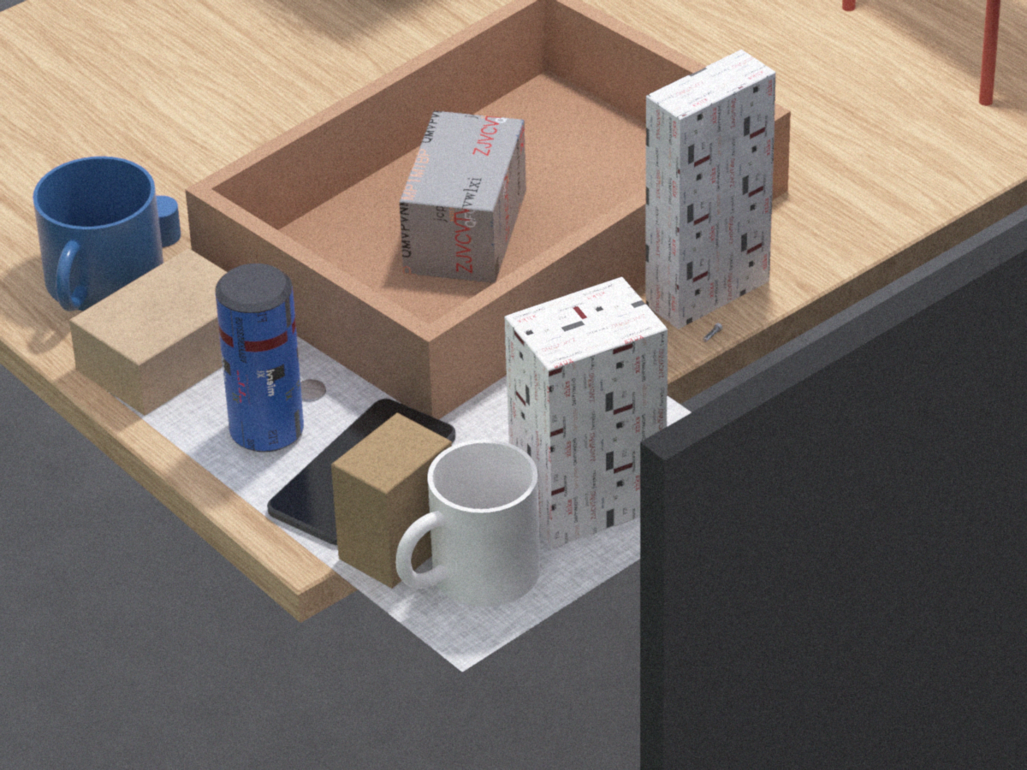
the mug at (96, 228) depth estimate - 2.49m
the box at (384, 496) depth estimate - 2.25m
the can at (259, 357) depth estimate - 2.36m
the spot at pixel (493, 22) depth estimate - 2.69m
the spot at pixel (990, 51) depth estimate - 2.68m
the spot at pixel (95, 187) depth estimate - 2.58m
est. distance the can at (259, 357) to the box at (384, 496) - 0.17m
